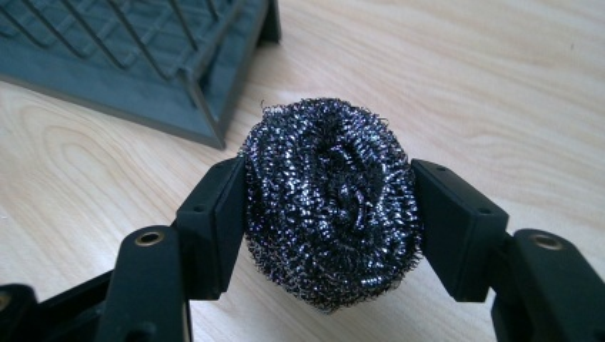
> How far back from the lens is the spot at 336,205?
0.086 m
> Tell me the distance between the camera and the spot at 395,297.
0.145 m
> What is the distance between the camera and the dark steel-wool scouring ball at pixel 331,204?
0.086 m
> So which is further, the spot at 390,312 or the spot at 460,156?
the spot at 460,156
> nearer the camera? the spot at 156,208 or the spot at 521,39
the spot at 156,208
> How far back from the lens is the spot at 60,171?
0.187 m
